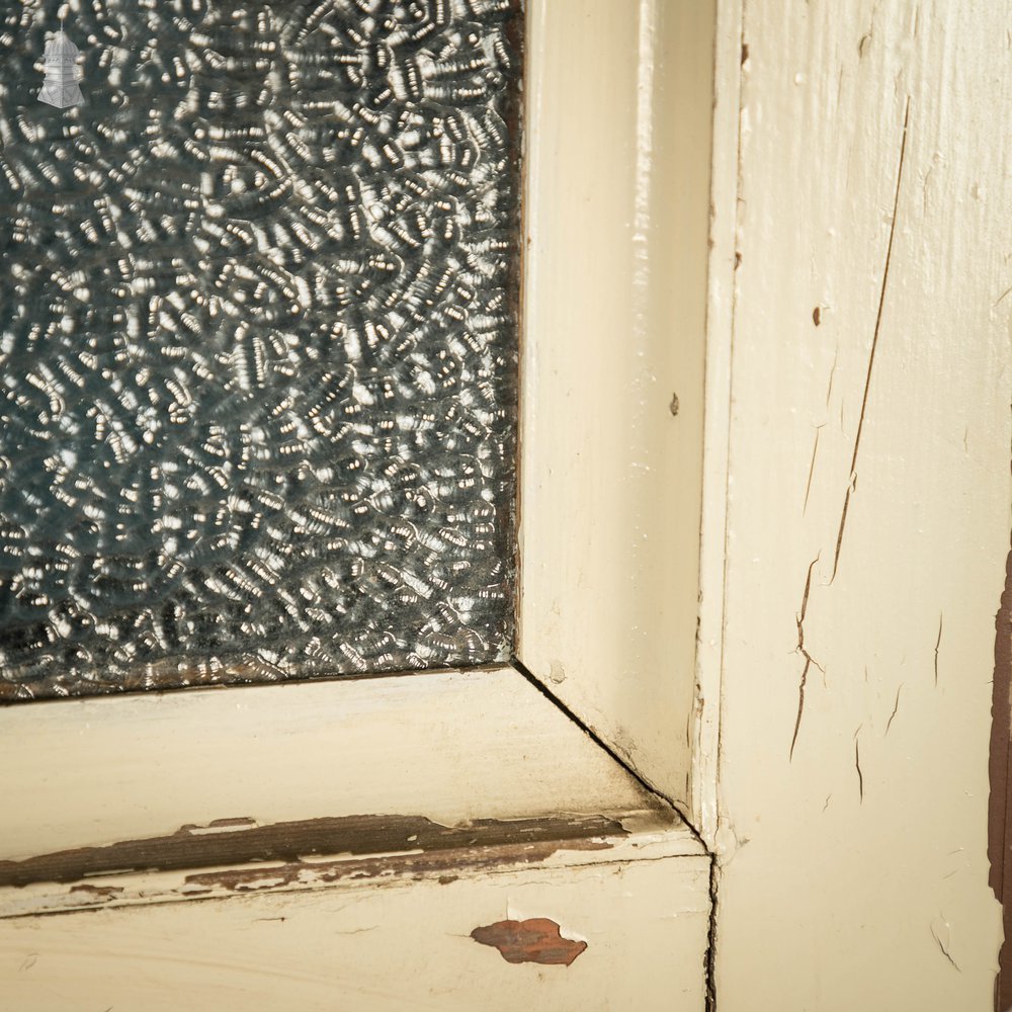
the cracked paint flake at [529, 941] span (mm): 35
